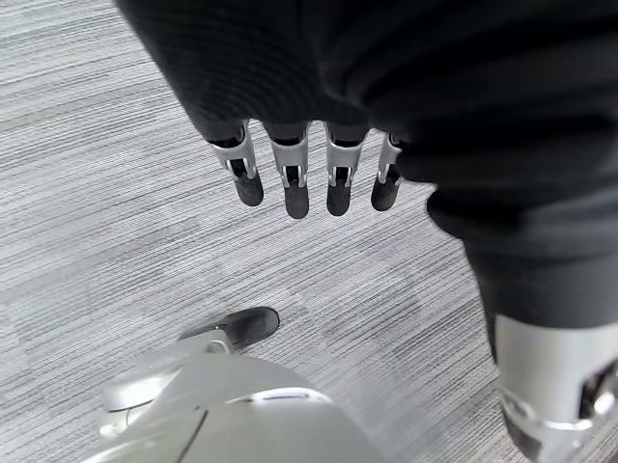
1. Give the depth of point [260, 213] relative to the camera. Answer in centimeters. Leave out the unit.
57
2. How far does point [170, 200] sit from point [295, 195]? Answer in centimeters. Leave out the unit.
44
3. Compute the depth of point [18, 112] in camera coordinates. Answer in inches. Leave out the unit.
20
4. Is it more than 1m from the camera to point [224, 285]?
No.
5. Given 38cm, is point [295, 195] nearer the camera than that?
Yes.
